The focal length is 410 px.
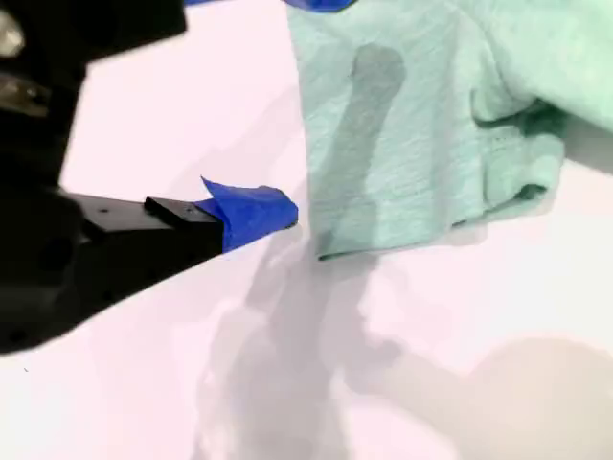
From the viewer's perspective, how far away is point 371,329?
10.5 cm

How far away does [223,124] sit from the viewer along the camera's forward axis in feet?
0.472

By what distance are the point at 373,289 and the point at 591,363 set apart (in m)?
0.047

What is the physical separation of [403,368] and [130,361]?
0.129 metres

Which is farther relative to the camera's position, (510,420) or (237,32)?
(237,32)

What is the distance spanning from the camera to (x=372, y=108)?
10.3cm

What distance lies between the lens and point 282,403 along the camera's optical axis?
0.123m

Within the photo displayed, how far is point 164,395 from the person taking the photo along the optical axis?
0.524 ft

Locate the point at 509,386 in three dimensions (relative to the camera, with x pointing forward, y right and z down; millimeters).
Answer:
(85, 37, 37)

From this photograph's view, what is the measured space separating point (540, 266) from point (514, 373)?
0.080 feet

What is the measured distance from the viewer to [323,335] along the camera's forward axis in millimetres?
115

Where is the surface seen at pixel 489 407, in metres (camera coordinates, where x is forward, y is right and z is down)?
(0.087, 0.034, 0.043)

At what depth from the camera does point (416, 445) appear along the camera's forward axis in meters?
0.097

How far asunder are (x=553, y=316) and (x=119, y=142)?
0.180 meters

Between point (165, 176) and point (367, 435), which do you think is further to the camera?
point (165, 176)

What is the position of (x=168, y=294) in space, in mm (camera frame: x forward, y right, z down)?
(161, -62, 31)

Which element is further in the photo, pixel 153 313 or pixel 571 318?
pixel 153 313

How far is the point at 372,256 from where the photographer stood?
0.344ft

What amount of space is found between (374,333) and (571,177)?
0.059 metres

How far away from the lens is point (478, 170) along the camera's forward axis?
0.087m

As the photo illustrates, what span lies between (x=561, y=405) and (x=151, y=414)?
14.8 cm
